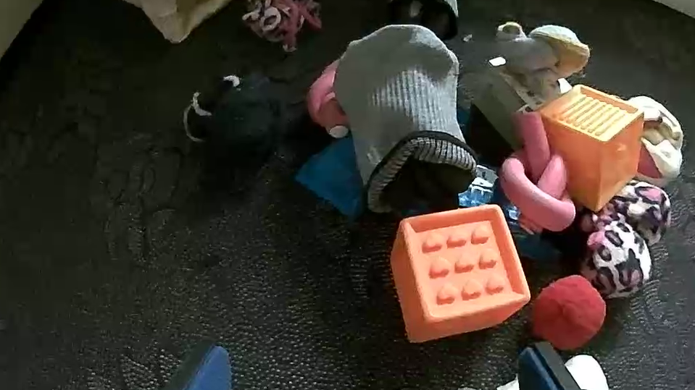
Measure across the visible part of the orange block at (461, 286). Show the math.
True size ≈ 5.9 cm
Edges: (444, 211), (472, 330)
Size in the image = √((472 − 444)² + (330 − 211)²) = 122 px
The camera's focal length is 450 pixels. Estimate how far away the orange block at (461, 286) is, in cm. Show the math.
Distance = focal length × true size / size in the image = 450 × 5.9 / 122 = 21.8 cm
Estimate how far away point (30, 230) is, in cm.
24.8
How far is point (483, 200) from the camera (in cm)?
25.4
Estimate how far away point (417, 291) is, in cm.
19.9
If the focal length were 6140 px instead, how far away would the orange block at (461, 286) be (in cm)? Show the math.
Distance = focal length × true size / size in the image = 6140 × 5.9 / 122 = 296.9 cm
